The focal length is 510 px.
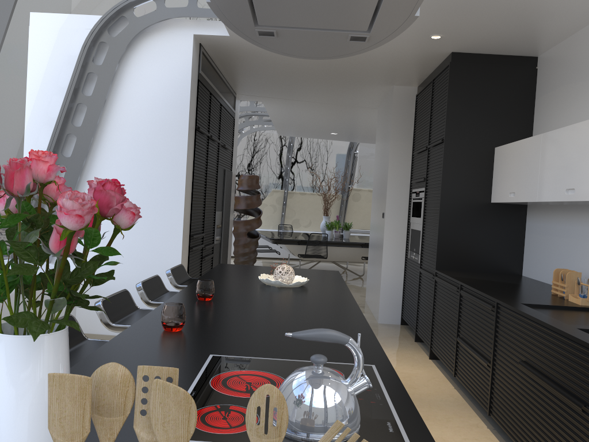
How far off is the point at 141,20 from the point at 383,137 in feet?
11.3

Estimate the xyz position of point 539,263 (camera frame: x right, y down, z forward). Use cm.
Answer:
(215, 37, 447)

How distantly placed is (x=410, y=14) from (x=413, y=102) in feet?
16.2

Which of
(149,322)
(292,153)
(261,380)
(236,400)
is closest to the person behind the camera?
(236,400)

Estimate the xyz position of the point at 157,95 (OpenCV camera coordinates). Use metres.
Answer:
(-1.27, -1.16, 4.74)

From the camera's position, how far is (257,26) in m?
1.62

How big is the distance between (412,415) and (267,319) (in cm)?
110

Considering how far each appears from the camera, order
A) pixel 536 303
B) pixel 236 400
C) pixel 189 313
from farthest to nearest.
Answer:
1. pixel 536 303
2. pixel 189 313
3. pixel 236 400

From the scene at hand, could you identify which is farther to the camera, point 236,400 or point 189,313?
point 189,313

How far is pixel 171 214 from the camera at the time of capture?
15.6 ft

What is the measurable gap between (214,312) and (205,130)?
133 inches

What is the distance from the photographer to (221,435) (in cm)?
114

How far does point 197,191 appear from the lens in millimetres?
5214

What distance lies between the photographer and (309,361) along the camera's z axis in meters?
1.73

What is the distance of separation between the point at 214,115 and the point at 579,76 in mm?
3653

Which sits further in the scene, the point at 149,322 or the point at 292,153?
the point at 292,153

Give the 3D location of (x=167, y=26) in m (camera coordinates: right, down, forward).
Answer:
(-1.17, -1.79, 4.71)

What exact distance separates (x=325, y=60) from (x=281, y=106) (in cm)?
270

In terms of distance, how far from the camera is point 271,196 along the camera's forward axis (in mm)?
12863

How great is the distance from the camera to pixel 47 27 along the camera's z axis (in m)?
3.98

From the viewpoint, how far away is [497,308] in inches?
130

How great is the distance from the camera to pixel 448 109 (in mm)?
4770

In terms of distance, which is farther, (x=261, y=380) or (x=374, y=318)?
(x=374, y=318)
